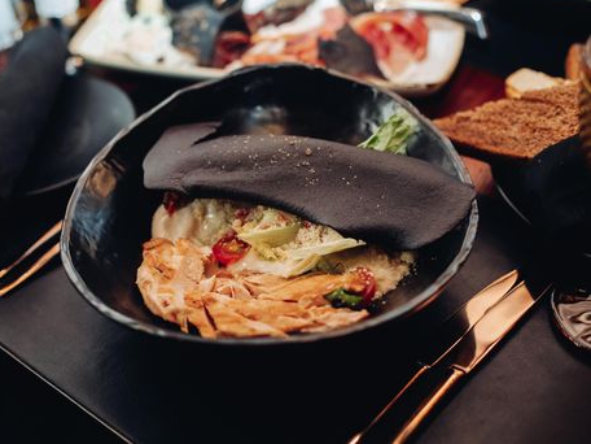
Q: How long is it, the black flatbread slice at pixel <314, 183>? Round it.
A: 18 centimeters
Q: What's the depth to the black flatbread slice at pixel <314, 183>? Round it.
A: 49 centimeters
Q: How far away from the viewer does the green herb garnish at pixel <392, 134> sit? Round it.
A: 52 centimeters
